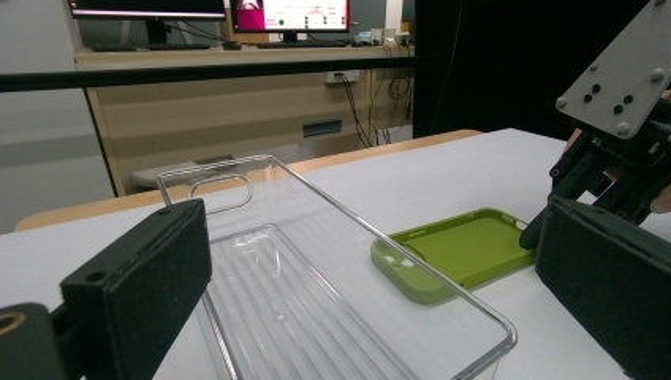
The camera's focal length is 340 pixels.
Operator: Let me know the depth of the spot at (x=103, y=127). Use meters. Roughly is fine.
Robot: Approx. 1.21 meters.
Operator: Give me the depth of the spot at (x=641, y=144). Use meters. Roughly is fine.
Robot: Approx. 0.23 meters.
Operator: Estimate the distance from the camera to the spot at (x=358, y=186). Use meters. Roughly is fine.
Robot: Approx. 0.44 meters.
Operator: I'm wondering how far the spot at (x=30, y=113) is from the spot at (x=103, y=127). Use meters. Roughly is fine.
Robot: Approx. 0.19 meters.
